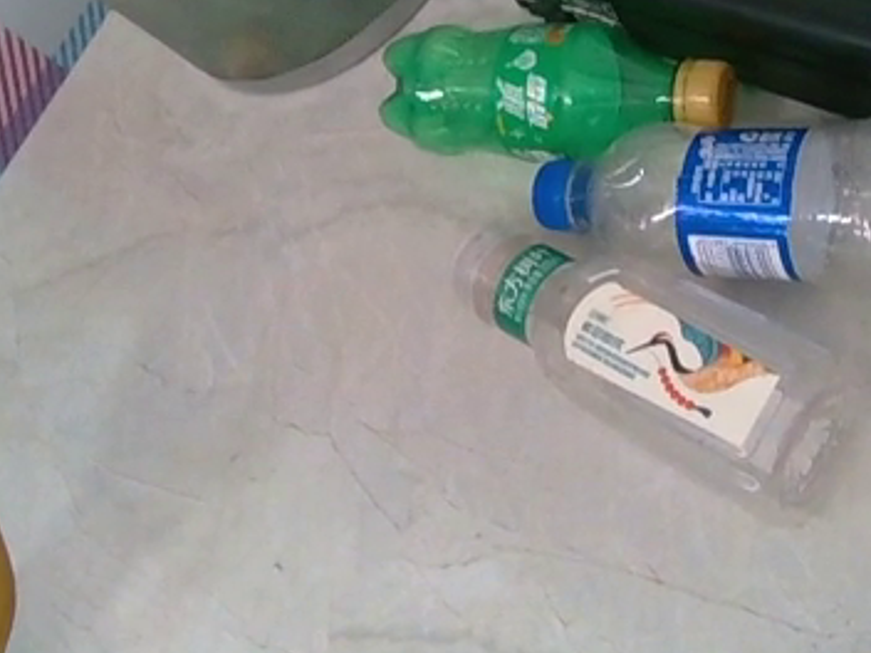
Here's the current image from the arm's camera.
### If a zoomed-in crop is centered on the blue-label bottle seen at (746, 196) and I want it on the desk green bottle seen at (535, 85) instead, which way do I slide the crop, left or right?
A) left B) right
A

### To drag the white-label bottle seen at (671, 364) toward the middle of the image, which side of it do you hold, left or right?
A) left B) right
A

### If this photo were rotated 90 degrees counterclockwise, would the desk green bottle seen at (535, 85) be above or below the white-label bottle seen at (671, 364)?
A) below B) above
A

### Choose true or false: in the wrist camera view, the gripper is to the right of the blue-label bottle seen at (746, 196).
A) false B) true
A

